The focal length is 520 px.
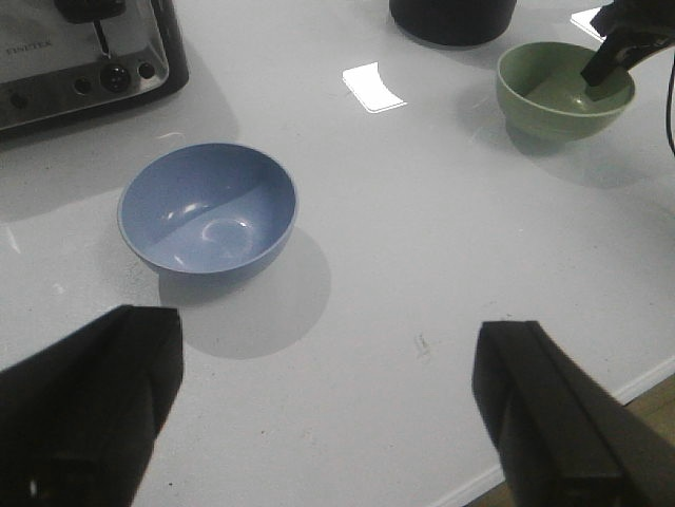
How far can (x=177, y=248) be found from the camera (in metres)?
0.436

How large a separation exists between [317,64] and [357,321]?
1.147 ft

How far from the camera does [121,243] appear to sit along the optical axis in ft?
1.449

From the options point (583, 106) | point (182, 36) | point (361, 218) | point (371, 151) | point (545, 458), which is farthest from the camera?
point (182, 36)

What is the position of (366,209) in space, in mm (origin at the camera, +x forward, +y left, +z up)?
(477, -26, 19)

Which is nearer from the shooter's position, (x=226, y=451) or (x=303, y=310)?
(x=226, y=451)

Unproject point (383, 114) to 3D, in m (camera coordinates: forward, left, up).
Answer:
(0.567, -0.049, 0.126)

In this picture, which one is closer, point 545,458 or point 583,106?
point 545,458

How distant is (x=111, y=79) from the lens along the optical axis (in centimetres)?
50.2

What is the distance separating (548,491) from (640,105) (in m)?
0.636

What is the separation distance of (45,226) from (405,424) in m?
0.340

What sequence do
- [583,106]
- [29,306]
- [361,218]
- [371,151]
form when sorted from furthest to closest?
[583,106] → [371,151] → [361,218] → [29,306]

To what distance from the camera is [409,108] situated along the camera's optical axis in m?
0.576

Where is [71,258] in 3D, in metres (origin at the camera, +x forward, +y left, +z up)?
(0.430, 0.220, -0.023)

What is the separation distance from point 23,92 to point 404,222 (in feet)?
1.200

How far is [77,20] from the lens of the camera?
0.441 meters

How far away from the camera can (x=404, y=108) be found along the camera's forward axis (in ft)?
1.888

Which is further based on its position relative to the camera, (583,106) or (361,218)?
(583,106)

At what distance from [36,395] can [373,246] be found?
0.382m

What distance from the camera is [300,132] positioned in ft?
1.781

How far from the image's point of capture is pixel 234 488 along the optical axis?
32.6 centimetres

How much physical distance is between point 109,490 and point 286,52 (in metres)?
0.616

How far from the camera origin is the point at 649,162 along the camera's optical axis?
0.536m
